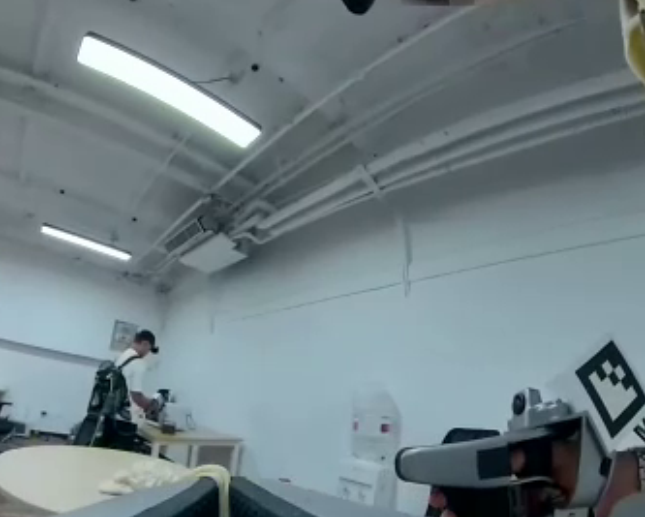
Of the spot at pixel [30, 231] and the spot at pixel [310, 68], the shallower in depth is the spot at pixel [310, 68].
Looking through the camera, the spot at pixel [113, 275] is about 4.66 m away.
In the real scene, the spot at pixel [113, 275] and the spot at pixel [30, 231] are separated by 1.78 m, point to point.
